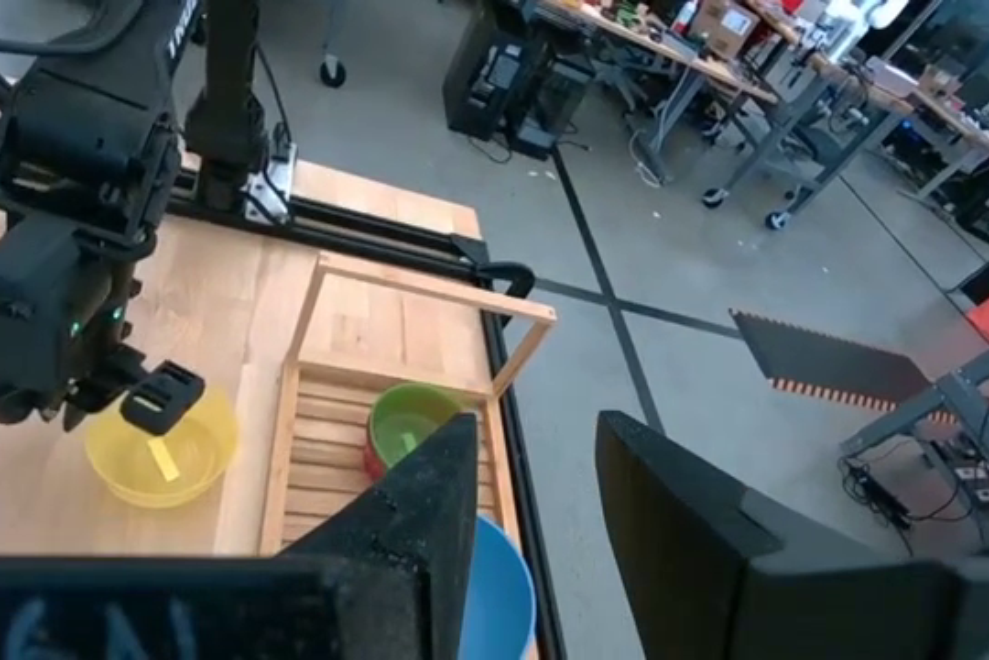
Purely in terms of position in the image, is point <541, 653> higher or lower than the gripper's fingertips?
lower

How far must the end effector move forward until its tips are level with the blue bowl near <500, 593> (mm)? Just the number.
258

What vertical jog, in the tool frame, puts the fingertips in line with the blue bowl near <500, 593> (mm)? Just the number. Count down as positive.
288

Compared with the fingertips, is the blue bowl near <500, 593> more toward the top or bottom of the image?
bottom

